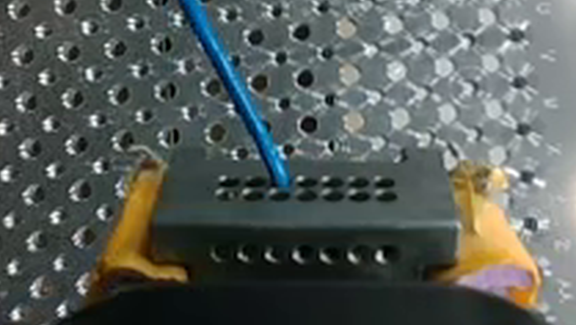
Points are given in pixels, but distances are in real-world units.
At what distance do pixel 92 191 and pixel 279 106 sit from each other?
90 mm

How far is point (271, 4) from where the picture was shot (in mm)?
360

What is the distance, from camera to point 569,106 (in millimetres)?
358

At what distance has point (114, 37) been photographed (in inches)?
14.33

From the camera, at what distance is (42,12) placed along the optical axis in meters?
0.367

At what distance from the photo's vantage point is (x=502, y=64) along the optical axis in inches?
14.06

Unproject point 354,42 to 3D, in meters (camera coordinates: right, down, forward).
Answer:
(0.029, -0.052, 0.359)

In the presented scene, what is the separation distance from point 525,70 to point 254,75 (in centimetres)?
11.7

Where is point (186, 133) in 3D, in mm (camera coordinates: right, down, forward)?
(-44, -13, 362)

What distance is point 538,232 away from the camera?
36.1 centimetres

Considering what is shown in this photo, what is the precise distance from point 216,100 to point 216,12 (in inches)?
1.51

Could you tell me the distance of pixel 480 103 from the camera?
1.174 feet

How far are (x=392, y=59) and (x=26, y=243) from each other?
0.589 ft

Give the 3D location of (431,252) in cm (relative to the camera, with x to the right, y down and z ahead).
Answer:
(2.0, 1.2, 11.4)

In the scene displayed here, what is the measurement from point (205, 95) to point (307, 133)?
0.156ft

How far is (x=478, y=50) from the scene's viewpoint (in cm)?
35.7

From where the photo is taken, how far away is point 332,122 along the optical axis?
360mm

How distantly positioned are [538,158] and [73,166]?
0.203m
